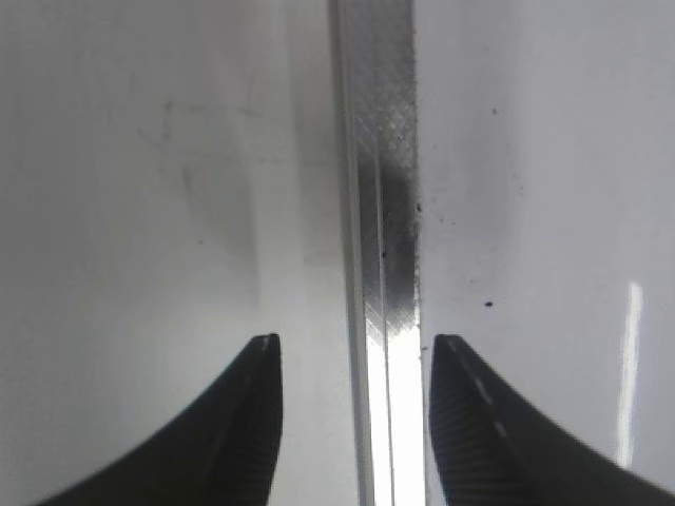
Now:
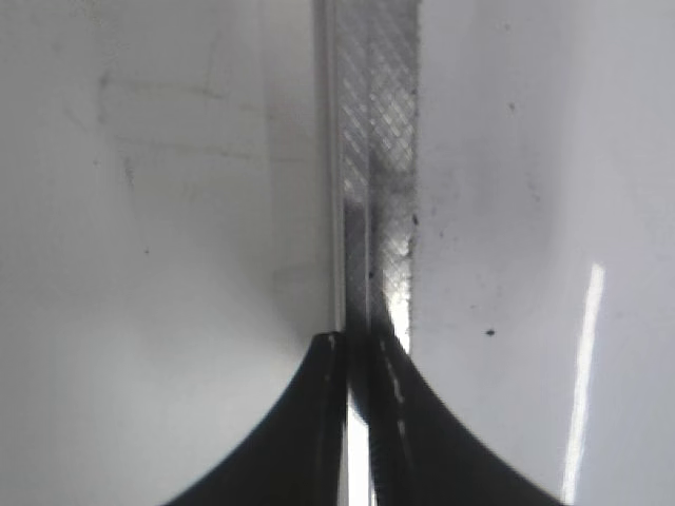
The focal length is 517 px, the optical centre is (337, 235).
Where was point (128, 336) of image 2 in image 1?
[187, 314]
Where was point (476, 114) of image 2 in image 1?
[464, 119]
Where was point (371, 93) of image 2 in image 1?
[378, 105]
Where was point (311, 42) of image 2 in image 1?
[328, 68]
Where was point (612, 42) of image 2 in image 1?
[572, 56]
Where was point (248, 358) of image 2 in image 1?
[285, 331]
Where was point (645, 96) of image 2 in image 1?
[605, 98]
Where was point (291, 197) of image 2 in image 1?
[316, 194]
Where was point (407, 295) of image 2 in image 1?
[415, 272]
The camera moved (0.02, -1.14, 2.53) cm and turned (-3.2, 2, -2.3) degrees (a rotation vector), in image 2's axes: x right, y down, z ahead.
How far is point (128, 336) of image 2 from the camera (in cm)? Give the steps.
Same point in image 1: (187, 314)
Lens distortion: small
Corrected for the turn = (187, 314) rotated by (3.2, -2, 2.3) degrees = (166, 279)
Parallax in y = 279 - 336 = -57 px
Pixels from centre = 279 - 235 = 44 px
Depth = (focal length * move down - pixels from centre * move ahead) / parallax = (517 * (-1.14) - 44 * 2.53) / (-57) = (-589.38 - 111.32) / (-57) = -700.7 / (-57) = 12.3 cm
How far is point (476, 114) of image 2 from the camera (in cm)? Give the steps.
Same point in image 1: (464, 119)
Lens distortion: small
Corrected for the turn = (464, 119) rotated by (3.2, -2, 2.3) degrees = (452, 94)
Parallax in x = 452 - 476 = -24 px
Pixels from centre = 452 - 337 = 115 px
Depth = (focal length * move right - pixels from centre * move ahead) / parallax = (517 * 0.02 - 115 * 2.53) / (-24) = (10.34 - 290.95) / (-24) = -280.61 / (-24) = 11.7 cm
